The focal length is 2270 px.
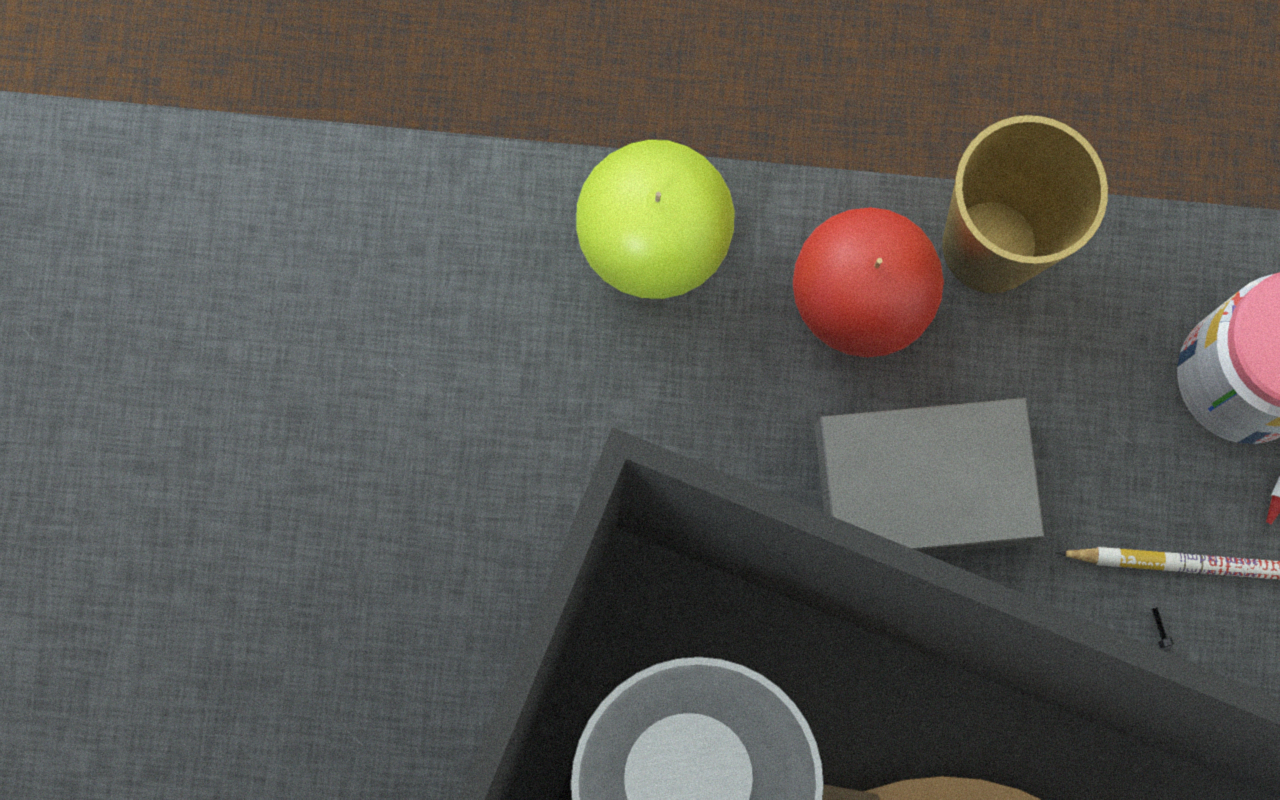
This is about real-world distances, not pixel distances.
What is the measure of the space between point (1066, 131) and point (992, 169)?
0.06 metres

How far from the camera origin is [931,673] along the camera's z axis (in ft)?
3.58

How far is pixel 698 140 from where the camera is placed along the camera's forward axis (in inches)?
82.56

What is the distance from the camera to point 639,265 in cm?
106.5

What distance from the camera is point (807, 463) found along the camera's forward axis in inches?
43.70

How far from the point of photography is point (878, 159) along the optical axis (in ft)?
6.88

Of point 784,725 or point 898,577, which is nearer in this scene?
point 898,577

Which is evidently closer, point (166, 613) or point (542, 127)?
point (166, 613)

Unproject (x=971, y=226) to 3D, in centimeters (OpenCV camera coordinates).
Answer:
(15.0, -7.9, 102.6)

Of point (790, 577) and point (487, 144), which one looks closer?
point (790, 577)

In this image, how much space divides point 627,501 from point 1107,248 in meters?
0.30

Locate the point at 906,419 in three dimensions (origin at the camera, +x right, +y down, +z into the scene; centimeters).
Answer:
(12.8, 0.9, 108.6)

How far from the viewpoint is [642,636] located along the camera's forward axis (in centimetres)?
108.9

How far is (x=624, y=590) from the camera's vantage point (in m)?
1.09

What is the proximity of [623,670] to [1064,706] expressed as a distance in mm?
210

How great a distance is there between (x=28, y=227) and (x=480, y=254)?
0.735 ft

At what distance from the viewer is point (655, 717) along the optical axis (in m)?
1.00

